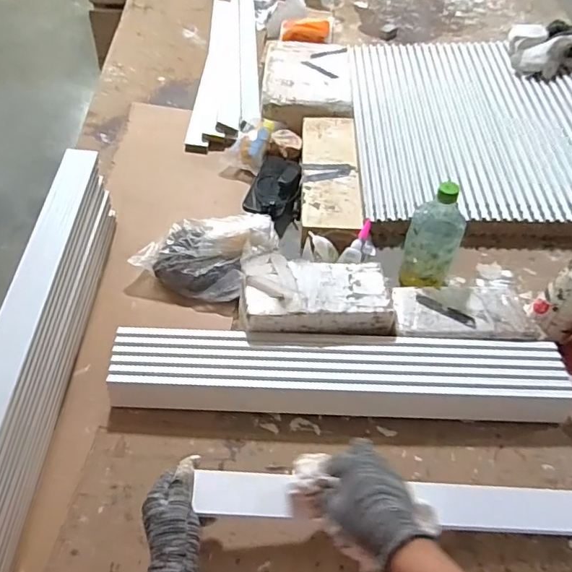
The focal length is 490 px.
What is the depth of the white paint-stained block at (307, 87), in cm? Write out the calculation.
Edge pixels: (299, 42), (299, 133)
True size ~ 21.2 cm
Size in pixels = 133 - 42 = 91 px
Depth = focal length * true size / size in pixels = 490 * 21.2 / 91 = 114.2 cm
